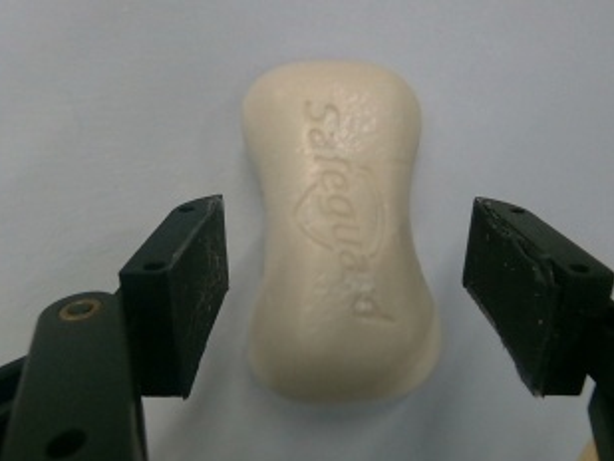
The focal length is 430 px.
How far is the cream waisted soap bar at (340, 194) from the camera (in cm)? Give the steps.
True size ≈ 9.0 cm
Opposite edges: (337, 61), (346, 399)
Apparent size = √((346 − 337)² + (399 − 61)²) = 338 px
Distance = focal length × true size ÷ apparent size = 430 × 9.0 ÷ 338 = 11.4 cm
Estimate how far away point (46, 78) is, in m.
0.137
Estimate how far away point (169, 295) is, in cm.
7.3
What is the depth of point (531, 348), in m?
0.080
